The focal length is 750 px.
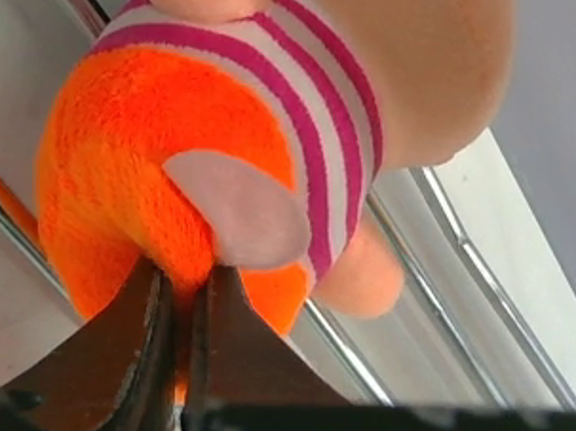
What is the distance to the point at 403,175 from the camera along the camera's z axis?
357 millimetres

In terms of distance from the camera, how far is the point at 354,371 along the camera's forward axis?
313 millimetres

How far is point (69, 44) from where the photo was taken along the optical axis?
0.222 metres

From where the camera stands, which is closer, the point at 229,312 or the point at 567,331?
the point at 229,312

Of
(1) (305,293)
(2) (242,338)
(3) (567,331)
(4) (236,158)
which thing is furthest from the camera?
(3) (567,331)

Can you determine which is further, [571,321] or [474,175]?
[571,321]

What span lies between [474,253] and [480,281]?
20 millimetres

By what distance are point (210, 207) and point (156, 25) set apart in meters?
0.040

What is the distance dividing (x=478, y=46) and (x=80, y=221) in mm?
97

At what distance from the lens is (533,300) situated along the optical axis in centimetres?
48.6

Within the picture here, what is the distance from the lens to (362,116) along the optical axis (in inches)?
6.38

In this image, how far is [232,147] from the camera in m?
0.131

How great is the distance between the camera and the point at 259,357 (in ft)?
0.291

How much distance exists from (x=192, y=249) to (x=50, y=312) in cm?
9.8

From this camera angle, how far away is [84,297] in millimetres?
143

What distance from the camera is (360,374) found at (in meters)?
0.315

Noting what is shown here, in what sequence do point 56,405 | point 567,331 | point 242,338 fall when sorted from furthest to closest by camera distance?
point 567,331 → point 242,338 → point 56,405

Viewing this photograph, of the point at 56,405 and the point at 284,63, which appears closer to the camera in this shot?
the point at 56,405

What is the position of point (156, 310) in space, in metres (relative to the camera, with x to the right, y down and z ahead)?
(-0.019, 0.014, 0.107)

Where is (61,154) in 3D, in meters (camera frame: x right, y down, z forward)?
(-0.041, -0.011, 0.131)

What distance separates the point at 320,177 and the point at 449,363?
0.263 m

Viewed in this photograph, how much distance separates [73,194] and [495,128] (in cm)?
43.2

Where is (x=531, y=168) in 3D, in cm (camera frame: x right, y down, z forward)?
(16.9, -3.4, 53.6)
